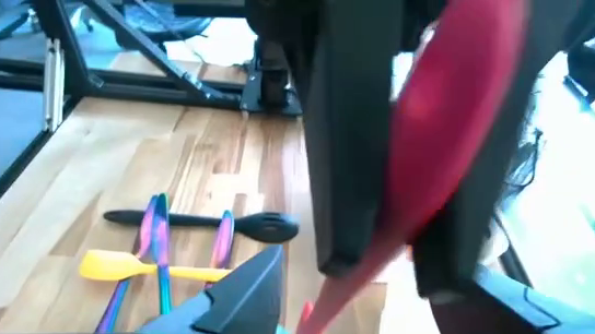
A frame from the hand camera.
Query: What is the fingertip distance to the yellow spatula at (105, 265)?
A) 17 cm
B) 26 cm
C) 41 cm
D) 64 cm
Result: C
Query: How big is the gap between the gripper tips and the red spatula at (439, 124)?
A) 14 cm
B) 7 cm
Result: B
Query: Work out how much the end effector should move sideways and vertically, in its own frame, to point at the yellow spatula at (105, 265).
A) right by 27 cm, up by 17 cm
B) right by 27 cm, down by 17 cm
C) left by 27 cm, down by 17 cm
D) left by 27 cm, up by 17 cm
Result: C
